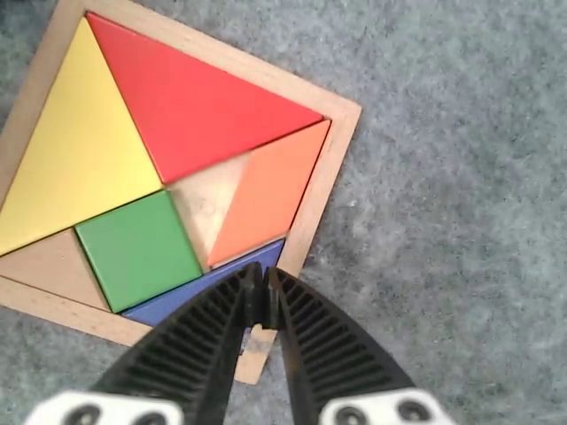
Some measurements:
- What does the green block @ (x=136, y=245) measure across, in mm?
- That'd be about 35mm.
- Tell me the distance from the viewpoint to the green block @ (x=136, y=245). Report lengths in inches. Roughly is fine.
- About 6in from the camera.
